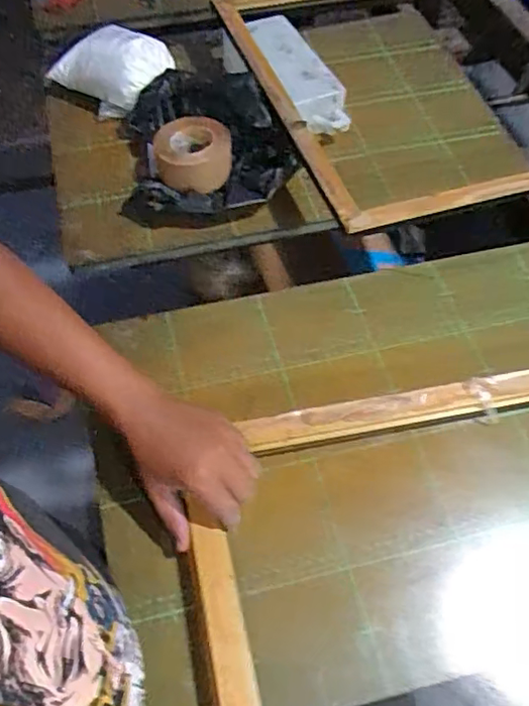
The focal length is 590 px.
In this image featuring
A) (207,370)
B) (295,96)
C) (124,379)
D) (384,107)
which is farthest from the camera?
(384,107)

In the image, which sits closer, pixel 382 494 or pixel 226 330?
pixel 382 494

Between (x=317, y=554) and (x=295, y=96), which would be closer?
(x=317, y=554)

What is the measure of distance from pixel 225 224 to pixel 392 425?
0.303m

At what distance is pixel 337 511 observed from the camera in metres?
0.530

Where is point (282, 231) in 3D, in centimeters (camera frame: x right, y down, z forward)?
(2.0, -14.5, 71.8)

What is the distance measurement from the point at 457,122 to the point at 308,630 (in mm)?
687

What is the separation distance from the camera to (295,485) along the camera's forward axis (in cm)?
53.8

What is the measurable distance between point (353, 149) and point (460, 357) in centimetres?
31.4

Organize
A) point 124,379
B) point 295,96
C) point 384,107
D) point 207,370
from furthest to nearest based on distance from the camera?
point 384,107 → point 295,96 → point 207,370 → point 124,379

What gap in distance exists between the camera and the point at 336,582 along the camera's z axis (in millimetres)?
502

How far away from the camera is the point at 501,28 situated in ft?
2.978

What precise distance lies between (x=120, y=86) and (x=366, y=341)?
0.464m

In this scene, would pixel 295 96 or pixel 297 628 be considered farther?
pixel 295 96

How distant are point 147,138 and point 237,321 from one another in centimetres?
30.4

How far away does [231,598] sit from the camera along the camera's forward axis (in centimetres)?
47.1

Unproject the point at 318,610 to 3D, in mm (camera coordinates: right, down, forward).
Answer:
(44, 214, 491)

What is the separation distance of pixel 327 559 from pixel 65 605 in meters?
0.247

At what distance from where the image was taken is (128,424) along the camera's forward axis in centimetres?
48.1

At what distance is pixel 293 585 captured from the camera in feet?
1.641

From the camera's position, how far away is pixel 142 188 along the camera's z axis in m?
0.720

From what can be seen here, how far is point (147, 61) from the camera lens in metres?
0.763

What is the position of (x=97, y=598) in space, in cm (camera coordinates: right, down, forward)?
(-11.0, 16.2, 38.0)
